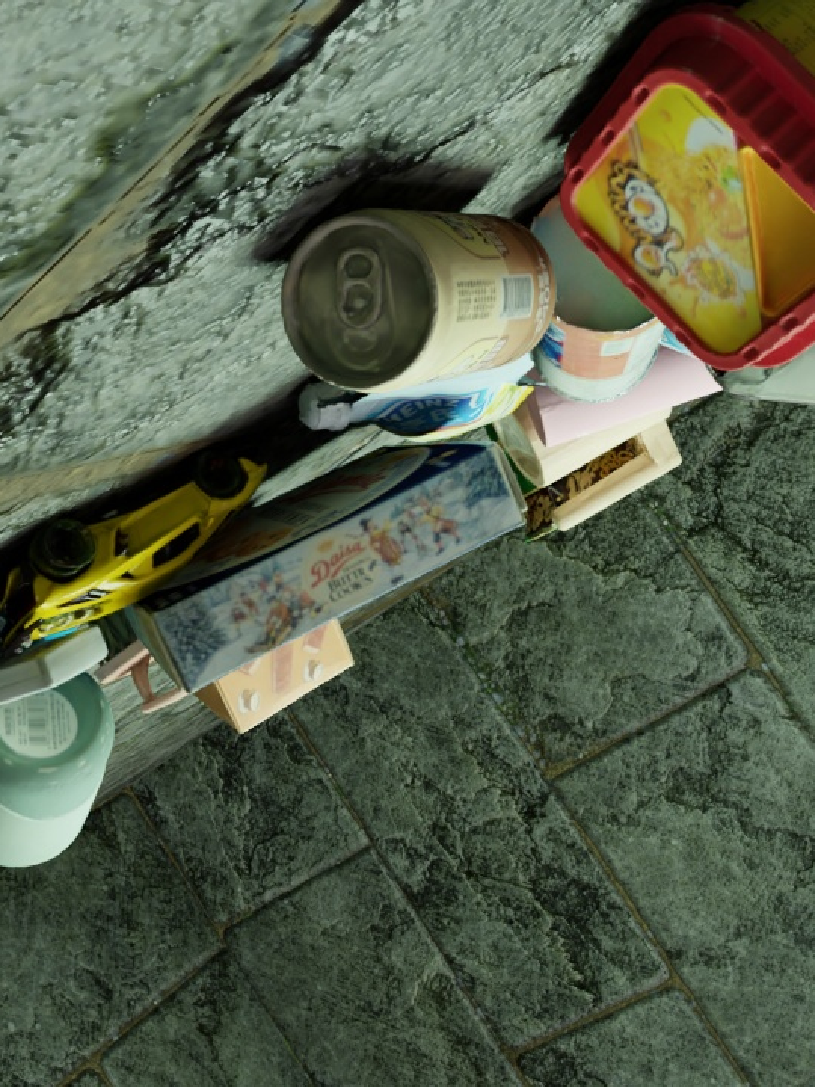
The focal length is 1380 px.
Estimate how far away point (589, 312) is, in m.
0.638
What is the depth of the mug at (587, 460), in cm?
98.7
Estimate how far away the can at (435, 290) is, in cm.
48.0
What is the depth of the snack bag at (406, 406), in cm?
69.7
